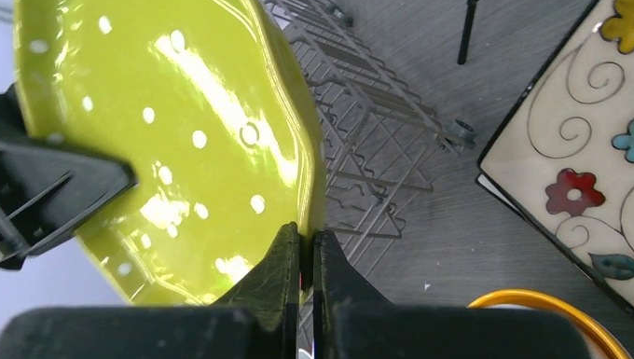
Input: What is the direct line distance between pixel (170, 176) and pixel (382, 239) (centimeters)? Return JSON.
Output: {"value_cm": 36.0}
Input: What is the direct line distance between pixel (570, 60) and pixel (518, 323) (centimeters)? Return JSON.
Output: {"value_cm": 34.8}
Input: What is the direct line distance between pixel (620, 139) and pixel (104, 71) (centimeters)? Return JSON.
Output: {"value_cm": 32.8}
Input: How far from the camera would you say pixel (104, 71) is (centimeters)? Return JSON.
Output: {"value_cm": 19.0}
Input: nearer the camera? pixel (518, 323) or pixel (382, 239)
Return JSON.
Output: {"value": "pixel (518, 323)"}
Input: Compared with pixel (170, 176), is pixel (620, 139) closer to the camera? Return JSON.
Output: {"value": false}
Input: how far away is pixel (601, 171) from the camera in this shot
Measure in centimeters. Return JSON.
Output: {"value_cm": 28.8}
